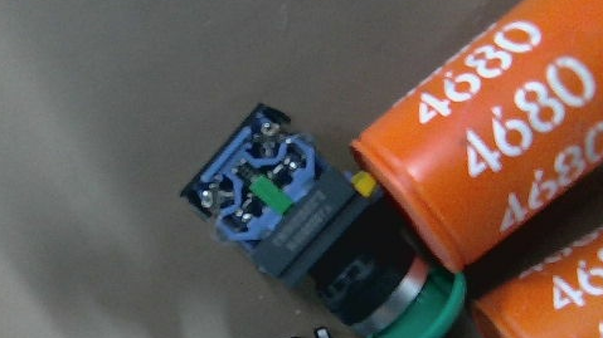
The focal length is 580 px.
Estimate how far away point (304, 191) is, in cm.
15.1
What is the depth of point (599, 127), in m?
0.137
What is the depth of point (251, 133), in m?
0.150
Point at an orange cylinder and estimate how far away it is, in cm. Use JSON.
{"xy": [568, 77], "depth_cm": 13.3}
